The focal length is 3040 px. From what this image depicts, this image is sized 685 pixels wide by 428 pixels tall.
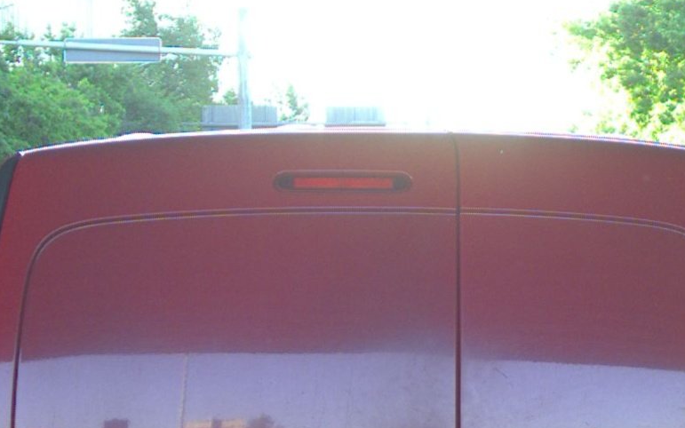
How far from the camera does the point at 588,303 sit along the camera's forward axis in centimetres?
514

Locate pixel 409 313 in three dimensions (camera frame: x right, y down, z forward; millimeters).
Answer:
(112, 167, 5110)

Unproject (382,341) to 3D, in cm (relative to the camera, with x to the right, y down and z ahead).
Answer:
(7, 21, 507)

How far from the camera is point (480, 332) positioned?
5085 mm

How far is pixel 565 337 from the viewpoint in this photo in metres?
5.12

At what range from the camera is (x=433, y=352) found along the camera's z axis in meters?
5.11

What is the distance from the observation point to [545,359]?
5.09 metres

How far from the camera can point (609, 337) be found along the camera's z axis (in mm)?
5126

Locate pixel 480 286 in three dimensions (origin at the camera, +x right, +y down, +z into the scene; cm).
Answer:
(23, 12, 509)

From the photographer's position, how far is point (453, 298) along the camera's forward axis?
513cm

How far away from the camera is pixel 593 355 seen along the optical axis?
5126mm

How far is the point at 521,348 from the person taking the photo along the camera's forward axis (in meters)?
5.08
